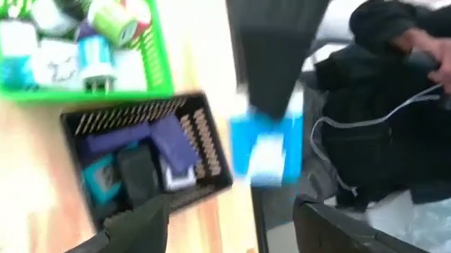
Prompt: If the gripper were moved 0.3 metres forward, would its fingertips stop short of the black tray @ (214,163)?
Response: no

Prompt: Which horizontal direction in the frame should the gripper slide to get away from the green tray @ (72,47)?
Response: right

Prompt: To put the green tray @ (72,47) where the black tray @ (214,163) is, should it go right or left in the photo?
Response: right

